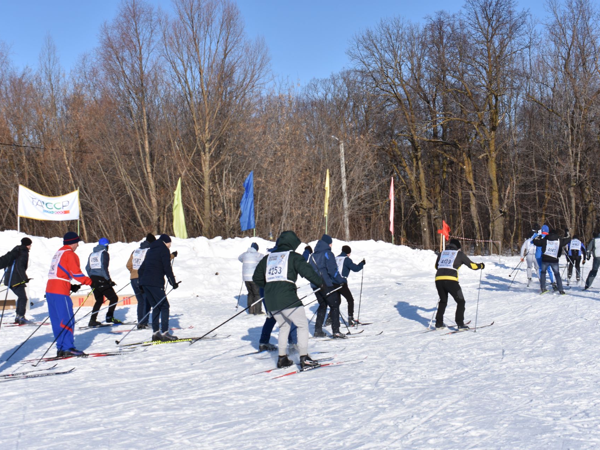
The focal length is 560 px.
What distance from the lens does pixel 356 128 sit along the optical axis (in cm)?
4208

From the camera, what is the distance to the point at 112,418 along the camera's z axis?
5.68m

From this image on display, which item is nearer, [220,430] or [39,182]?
[220,430]

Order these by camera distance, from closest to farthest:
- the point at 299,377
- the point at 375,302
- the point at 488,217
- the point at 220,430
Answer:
the point at 220,430, the point at 299,377, the point at 375,302, the point at 488,217

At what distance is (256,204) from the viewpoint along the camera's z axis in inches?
1278

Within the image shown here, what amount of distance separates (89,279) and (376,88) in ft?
99.7

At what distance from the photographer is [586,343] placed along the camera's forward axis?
27.7ft

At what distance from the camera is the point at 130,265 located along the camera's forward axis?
12.8 metres

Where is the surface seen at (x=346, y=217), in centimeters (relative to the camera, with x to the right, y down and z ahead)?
(231, -36, 2757)

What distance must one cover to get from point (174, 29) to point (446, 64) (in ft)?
51.0

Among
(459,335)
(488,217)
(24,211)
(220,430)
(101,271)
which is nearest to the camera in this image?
(220,430)

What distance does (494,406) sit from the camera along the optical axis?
5540 millimetres

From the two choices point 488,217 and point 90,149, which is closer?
point 90,149

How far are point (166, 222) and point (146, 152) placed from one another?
4.79m

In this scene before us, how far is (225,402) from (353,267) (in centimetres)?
519

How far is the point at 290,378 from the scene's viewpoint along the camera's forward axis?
23.8 ft

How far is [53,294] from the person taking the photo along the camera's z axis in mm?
8584

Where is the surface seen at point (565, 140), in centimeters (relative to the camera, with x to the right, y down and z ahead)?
(1543, -489, 3238)

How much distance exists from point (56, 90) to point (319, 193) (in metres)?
17.2

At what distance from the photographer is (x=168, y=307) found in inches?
407

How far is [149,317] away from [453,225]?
34248 mm

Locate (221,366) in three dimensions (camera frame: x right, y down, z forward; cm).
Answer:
(-115, 207, 821)
